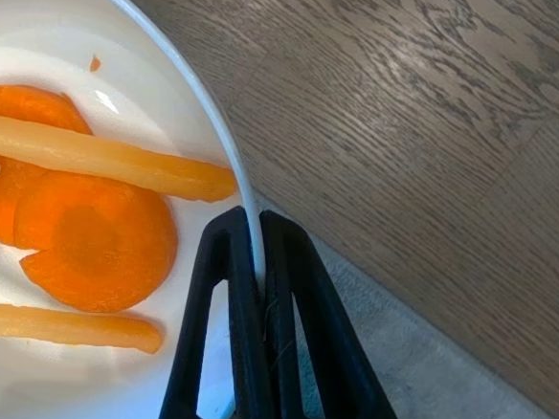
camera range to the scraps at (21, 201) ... 14.2 cm.
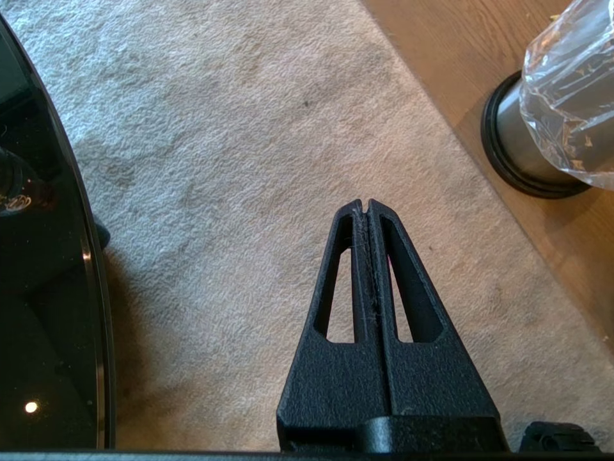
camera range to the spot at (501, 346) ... 65.5 cm.
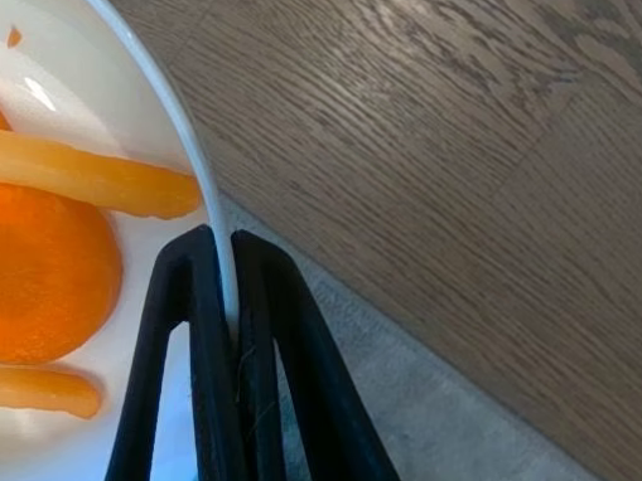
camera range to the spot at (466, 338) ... 78.8 cm.
